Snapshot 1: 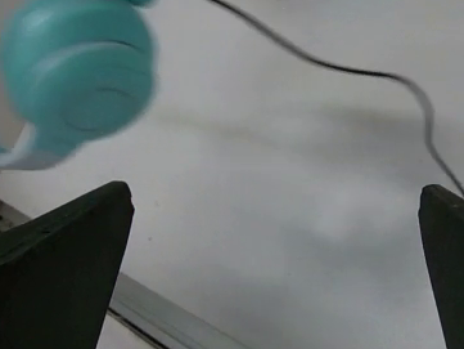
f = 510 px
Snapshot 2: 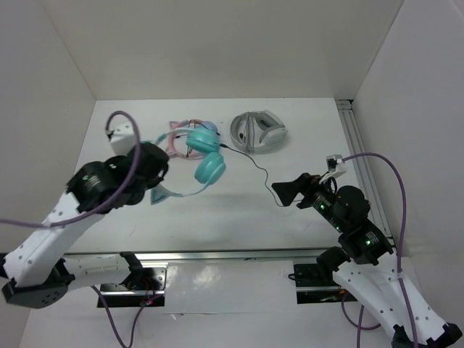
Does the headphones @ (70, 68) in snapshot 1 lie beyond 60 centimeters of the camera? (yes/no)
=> No.
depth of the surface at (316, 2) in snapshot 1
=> 53.9 centimeters.
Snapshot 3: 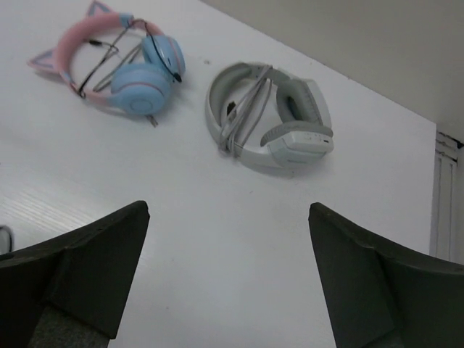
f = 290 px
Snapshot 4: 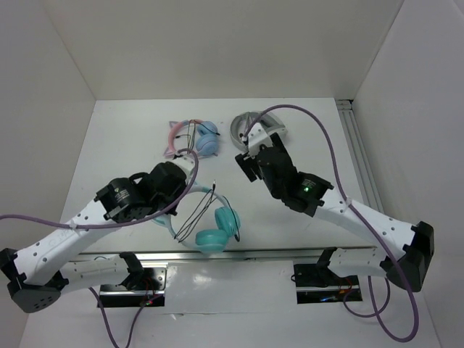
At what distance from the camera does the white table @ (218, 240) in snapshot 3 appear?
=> 42.8 centimeters.
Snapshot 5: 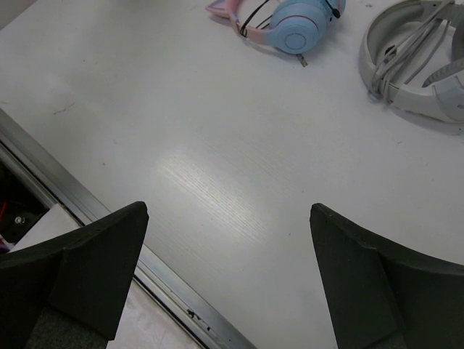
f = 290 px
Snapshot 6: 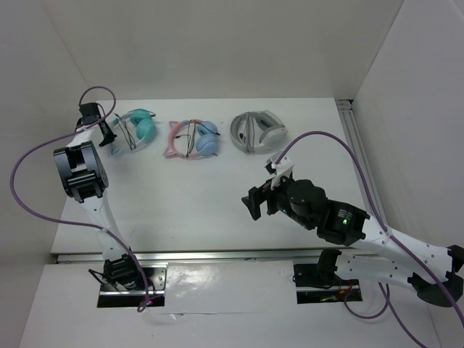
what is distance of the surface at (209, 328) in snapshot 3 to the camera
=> 38.1 centimeters.
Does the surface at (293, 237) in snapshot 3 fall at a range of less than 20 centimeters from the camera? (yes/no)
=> No.
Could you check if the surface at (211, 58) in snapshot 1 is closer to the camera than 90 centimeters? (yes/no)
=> Yes.
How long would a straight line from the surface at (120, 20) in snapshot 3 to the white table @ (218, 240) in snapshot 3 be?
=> 41.3 centimeters.
